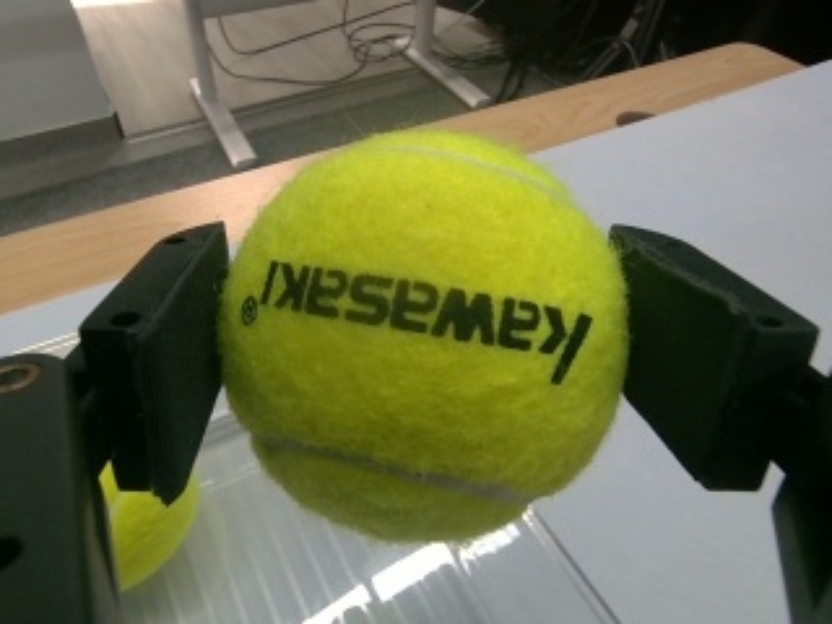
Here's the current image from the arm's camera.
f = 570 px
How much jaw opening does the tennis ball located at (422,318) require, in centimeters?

Just about 6.7 cm.

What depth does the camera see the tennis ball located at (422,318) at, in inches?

I'd say 3.2 in.

